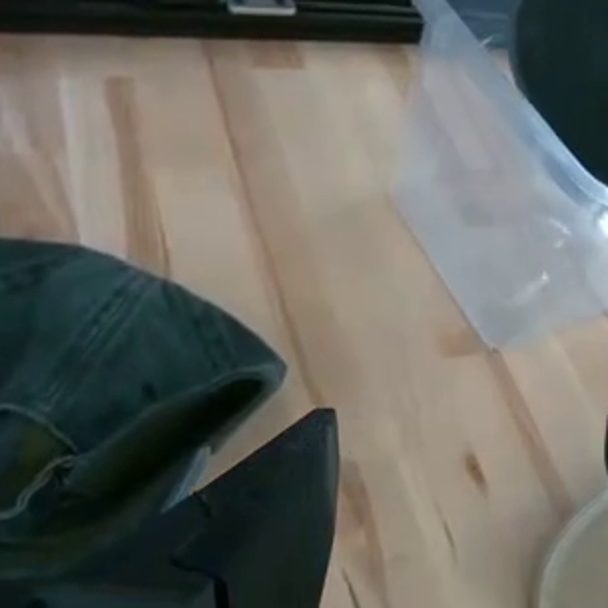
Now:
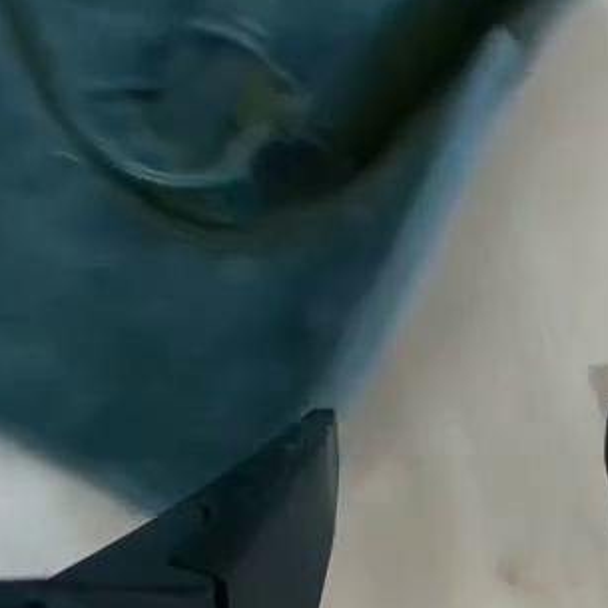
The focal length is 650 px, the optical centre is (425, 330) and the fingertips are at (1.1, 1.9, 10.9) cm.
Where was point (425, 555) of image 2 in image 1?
out of view
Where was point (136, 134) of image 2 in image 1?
out of view
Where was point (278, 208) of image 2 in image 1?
[45, 533]
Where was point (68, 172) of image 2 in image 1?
out of view
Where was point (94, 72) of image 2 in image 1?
out of view
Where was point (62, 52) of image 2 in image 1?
out of view
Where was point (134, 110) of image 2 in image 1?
out of view
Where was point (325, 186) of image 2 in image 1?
[85, 517]
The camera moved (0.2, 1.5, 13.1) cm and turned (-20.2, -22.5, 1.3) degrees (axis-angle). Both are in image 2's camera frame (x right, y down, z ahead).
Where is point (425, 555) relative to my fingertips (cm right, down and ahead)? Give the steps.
Match in image 1: out of view, so can't triangulate
Depth by eye ~ 16.9 cm
Right of the camera = (x - centre x) * depth / focal length = (425 - 425) * 16.9 / 650 = 0.0 cm
Down from the camera = (y - centre y) * depth / focal length = (555 - 330) * 16.9 / 650 = 5.8 cm
Offset = (right, down, depth) - fingertips = (0.0, 5.8, 16.9) - (1.1, 1.9, 10.9) = (-1.1, 3.9, 6.0) cm
Between the fingers? no
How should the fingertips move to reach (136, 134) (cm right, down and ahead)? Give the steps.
Match in image 1: out of view, so can't triangulate
Depth by eye ~ 18.6 cm
Right of the camera = (x - centre x) * depth / focal length = (136 - 425) * 18.6 / 650 = -8.3 cm
Down from the camera = (y - centre y) * depth / focal length = (134 - 330) * 18.6 / 650 = -5.6 cm
Offset = (right, down, depth) - fingertips = (-8.3, -5.6, 18.6) - (1.1, 1.9, 10.9) = (-9.4, -7.5, 7.7) cm
Between the fingers? no
